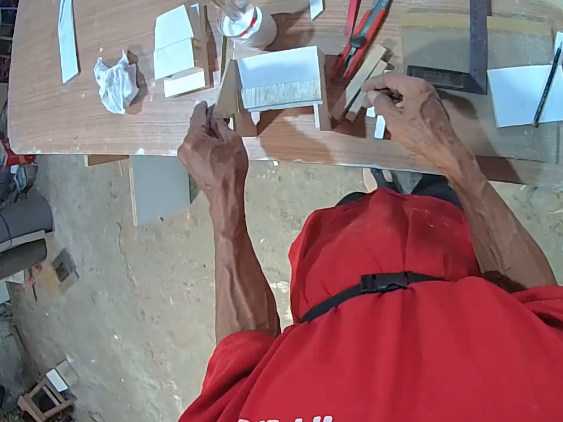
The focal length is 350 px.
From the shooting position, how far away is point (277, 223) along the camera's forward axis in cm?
143.9

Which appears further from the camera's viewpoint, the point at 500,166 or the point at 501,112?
the point at 500,166

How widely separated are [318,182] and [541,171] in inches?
37.36

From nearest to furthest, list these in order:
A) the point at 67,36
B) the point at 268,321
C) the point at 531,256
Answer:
the point at 531,256 → the point at 268,321 → the point at 67,36

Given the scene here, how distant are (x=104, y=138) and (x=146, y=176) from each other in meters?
0.97

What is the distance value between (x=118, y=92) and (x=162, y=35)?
13.8cm

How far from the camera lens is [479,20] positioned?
0.39 meters

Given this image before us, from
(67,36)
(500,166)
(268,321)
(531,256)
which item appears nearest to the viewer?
(531,256)

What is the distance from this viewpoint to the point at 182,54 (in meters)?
0.52

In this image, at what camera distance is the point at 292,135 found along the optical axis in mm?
542

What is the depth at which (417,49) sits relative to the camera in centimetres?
43.1

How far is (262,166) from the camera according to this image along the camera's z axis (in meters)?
1.40

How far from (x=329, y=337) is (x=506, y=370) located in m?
0.15

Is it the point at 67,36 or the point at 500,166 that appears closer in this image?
the point at 500,166

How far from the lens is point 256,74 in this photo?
472 mm

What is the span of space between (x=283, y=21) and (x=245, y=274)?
385 mm

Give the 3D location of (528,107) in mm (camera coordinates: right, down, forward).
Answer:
(343, -146, 389)

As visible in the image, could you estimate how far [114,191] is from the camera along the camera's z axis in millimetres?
1729

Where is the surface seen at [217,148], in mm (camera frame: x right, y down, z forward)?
(-75, -73, 402)

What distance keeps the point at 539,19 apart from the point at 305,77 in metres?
0.38

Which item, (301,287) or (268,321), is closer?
(268,321)

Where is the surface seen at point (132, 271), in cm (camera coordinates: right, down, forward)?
(-82.0, 33.0, 179.4)

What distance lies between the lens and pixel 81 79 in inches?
26.42
